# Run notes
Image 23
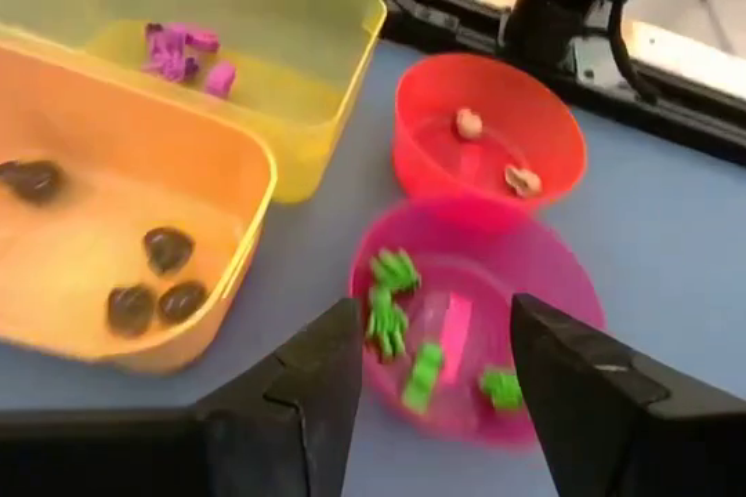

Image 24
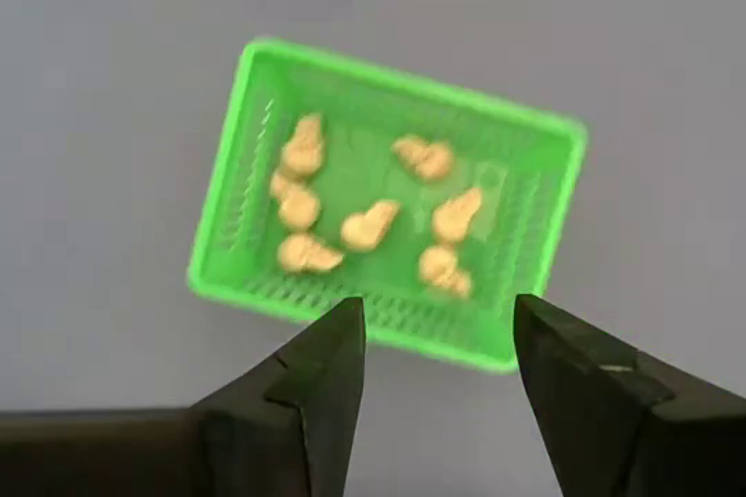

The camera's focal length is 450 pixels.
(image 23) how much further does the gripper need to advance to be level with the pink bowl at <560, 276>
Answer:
about 109 mm
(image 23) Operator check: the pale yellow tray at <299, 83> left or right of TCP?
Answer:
left
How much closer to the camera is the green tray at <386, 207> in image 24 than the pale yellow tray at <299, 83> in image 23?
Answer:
70 mm
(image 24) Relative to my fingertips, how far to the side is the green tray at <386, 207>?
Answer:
left: 14 mm
